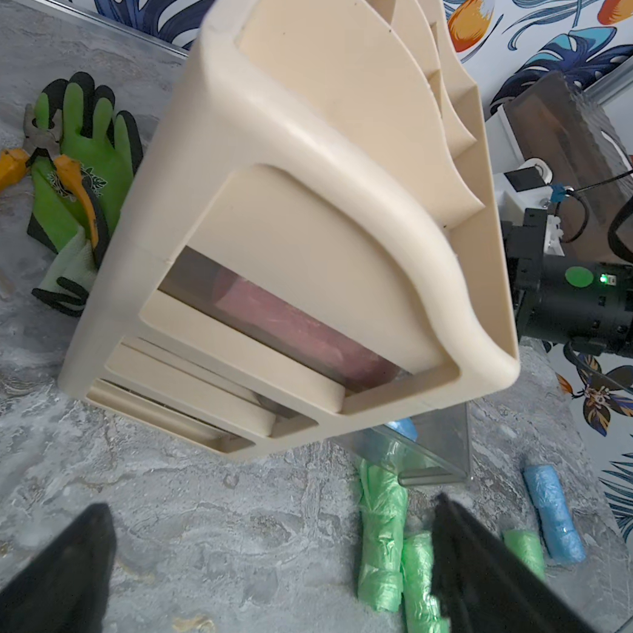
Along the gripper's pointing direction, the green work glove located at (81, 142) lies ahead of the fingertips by 33.4 centimeters.
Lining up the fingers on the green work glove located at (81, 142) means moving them 18.1 centimeters left and 3.7 centimeters up.
